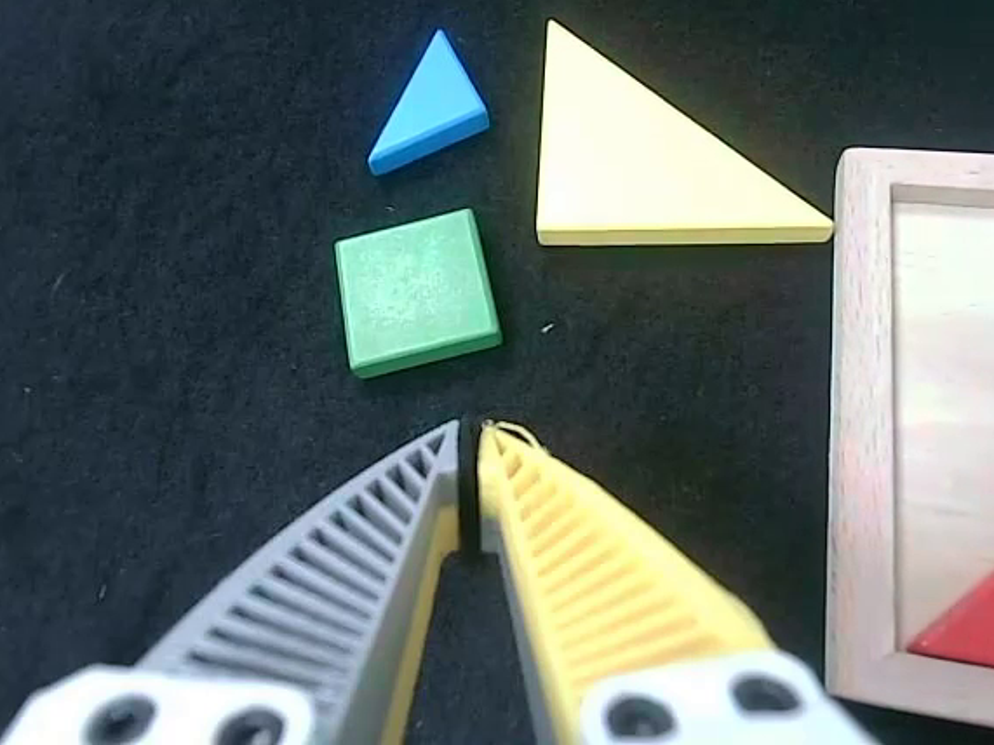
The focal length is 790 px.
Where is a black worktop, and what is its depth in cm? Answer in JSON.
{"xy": [143, 86], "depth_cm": 23.4}
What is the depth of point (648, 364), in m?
0.177
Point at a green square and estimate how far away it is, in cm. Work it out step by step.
Location: (418, 289)
Edges: (341, 310), (487, 277)
Size in pixels = sqrt((487 - 341)^2 + (310 - 277)^2) = 150 px
Real size ≈ 3.5 cm
Distance from the camera = focal length * real size / size in pixels = 790 * 3.5 / 150 = 18.4 cm
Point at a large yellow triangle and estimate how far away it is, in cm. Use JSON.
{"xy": [638, 171], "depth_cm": 19.4}
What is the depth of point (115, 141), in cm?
22.6
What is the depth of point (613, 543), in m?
0.102
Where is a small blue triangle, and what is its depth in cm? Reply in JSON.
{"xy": [429, 105], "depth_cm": 20.9}
